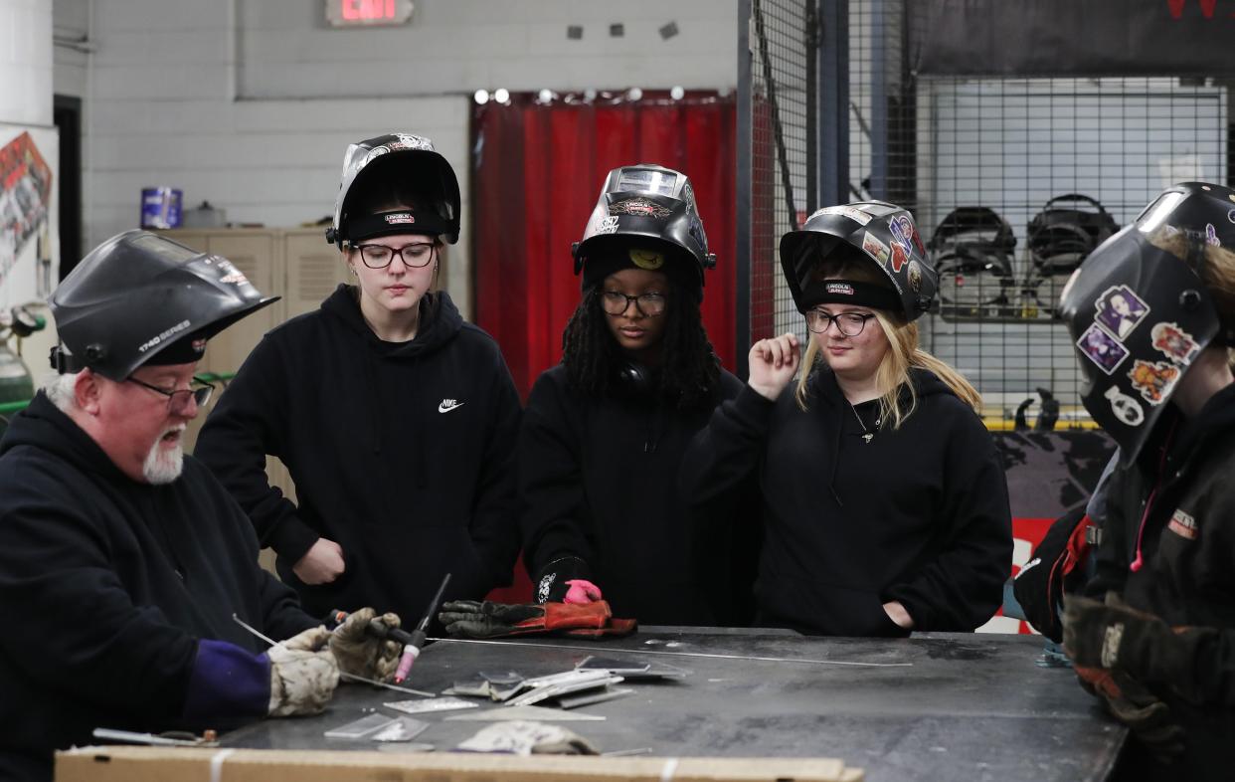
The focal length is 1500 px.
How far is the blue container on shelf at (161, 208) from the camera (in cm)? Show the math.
Edges: (161, 186), (161, 229)
Real size ≈ 22.7 cm
Apparent size = 229 - 186 = 43 px
Depth = focal length * real size / apparent size = 1500 * 22.7 / 43 = 791.9 cm
